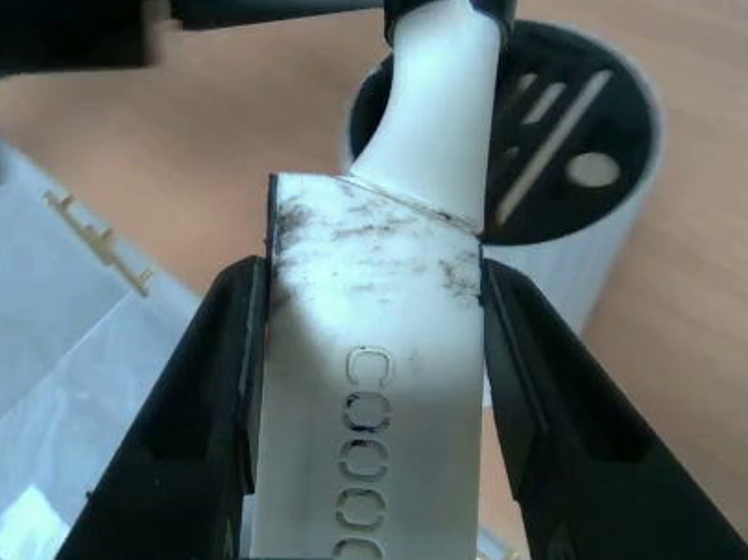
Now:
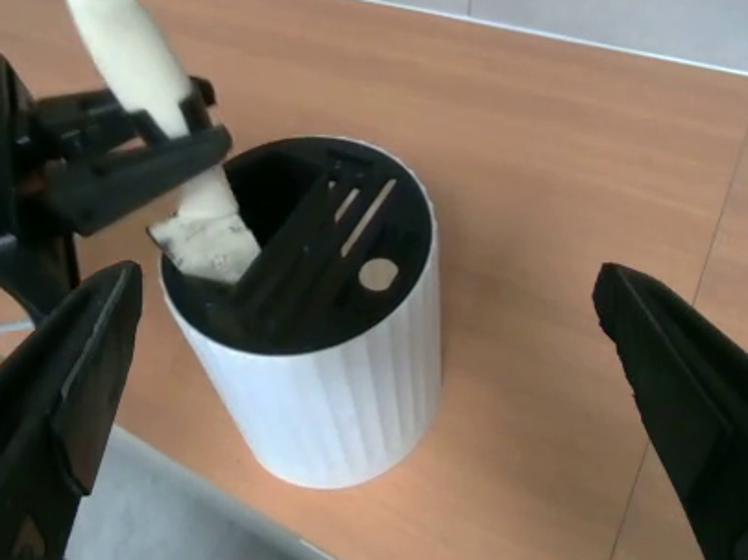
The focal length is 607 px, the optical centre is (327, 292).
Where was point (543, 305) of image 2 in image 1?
[700, 266]
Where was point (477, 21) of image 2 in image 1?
out of view
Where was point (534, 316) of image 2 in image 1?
[688, 276]
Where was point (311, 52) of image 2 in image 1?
out of view
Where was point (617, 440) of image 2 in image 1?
out of view
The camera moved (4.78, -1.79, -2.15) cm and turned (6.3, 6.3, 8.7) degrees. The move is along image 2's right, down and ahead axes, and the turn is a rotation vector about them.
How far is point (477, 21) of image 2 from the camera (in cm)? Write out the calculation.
Match in image 1: out of view, so can't triangulate
Depth by eye ≈ 68.8 cm
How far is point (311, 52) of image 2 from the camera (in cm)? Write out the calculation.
Match in image 1: out of view, so can't triangulate
Depth by eye ≈ 70.5 cm
